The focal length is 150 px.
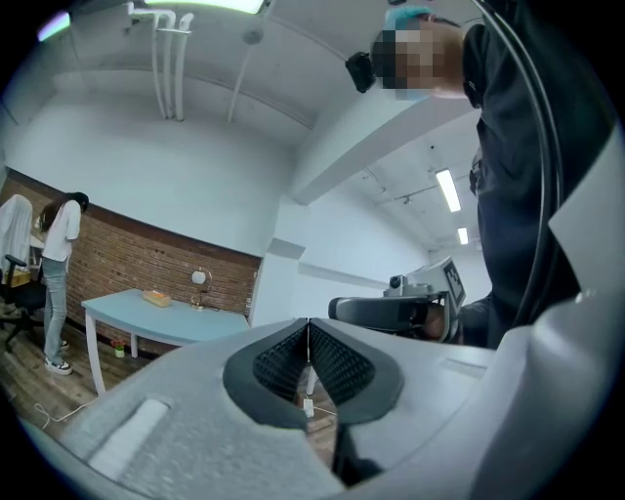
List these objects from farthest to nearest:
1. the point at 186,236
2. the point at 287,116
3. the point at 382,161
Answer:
1. the point at 382,161
2. the point at 287,116
3. the point at 186,236

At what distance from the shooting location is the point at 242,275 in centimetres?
162.8

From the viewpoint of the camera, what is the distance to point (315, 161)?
1.426m

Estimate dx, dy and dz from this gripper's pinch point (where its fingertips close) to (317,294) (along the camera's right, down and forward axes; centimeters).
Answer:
(10.1, 61.1, 196.6)

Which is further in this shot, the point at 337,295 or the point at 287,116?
the point at 337,295

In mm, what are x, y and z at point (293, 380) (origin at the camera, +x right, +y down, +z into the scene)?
(-12, 92, 82)

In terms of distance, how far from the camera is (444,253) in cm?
458.3

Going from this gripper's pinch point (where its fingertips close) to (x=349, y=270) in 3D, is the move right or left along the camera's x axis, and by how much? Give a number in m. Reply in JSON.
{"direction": "right", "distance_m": 0.640}

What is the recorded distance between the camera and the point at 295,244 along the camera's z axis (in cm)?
165.1

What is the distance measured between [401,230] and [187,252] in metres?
4.639

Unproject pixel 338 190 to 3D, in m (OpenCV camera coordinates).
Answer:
(0.504, -1.043, 2.522)

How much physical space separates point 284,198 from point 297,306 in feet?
4.515

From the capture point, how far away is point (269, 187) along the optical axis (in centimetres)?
179.8

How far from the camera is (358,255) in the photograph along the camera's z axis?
101.66 inches

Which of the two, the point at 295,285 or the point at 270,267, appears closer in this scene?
the point at 270,267

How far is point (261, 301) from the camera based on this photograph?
150.8cm

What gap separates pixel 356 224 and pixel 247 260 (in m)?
1.993

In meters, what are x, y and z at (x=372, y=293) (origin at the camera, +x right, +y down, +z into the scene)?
(1.252, 0.903, 2.766)

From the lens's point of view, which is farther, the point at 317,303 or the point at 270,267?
the point at 317,303

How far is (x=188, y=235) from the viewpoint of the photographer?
1240mm

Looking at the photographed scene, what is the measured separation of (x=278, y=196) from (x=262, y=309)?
4.589 ft

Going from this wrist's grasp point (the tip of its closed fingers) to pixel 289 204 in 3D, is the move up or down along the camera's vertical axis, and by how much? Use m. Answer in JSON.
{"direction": "up", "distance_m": 0.572}

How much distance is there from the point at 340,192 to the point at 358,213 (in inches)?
21.87

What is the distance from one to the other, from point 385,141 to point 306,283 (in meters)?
1.797

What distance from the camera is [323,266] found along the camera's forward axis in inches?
83.73

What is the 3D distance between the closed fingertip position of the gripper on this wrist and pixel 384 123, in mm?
1108

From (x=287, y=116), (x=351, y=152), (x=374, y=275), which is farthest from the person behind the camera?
(x=374, y=275)
